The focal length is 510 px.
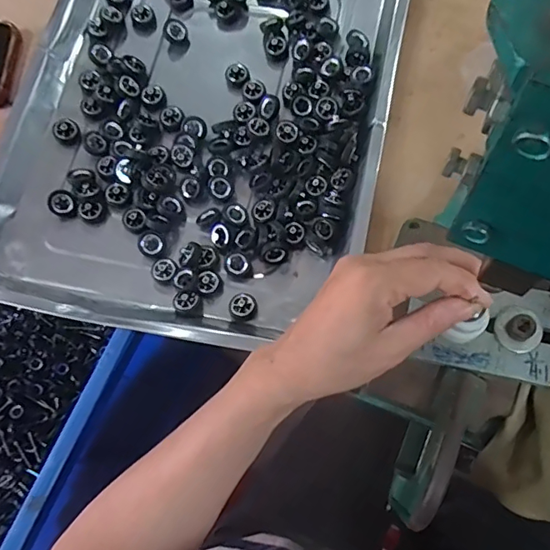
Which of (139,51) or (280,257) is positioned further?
(139,51)

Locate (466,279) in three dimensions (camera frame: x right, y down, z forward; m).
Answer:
(0.099, 0.003, 0.257)

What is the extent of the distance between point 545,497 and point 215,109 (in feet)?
1.220

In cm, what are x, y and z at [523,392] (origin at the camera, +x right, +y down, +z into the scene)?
(15.9, 7.5, 30.8)

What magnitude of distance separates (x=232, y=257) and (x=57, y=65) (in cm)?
22.0

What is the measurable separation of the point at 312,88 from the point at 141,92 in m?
0.141

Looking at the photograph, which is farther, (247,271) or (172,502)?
(247,271)

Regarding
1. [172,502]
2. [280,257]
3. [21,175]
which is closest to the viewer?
[172,502]

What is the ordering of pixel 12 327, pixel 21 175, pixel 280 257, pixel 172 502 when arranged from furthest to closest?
pixel 12 327, pixel 21 175, pixel 280 257, pixel 172 502

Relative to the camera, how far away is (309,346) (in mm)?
267

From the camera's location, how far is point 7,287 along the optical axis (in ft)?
1.295

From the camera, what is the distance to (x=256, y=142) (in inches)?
16.46

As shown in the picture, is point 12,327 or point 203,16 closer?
point 203,16

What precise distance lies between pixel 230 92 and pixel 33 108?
153 mm

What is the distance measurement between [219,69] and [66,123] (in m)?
0.130

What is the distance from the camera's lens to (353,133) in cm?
39.3

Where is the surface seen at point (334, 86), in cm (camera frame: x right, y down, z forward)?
(4.9, -15.0, 41.9)

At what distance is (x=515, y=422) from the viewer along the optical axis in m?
0.308

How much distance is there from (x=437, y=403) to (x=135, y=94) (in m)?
0.340

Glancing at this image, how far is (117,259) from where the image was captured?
399 millimetres

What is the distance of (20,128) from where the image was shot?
426mm

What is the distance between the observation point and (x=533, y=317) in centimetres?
30.8

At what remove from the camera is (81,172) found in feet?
1.363
